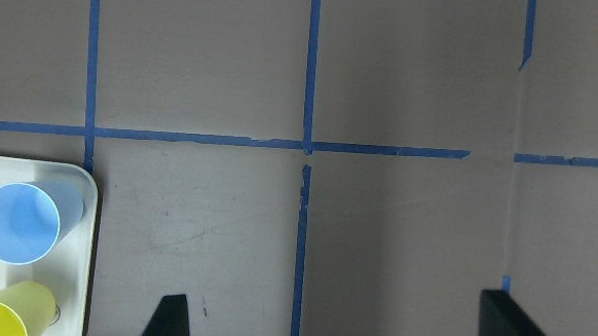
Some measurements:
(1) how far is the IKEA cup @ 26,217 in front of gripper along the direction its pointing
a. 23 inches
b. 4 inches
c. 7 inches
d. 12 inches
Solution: d.
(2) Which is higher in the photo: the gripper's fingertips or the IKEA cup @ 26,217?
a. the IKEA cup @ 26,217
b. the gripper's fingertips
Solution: a.
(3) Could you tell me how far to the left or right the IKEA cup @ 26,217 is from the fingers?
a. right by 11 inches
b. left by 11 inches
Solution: b.
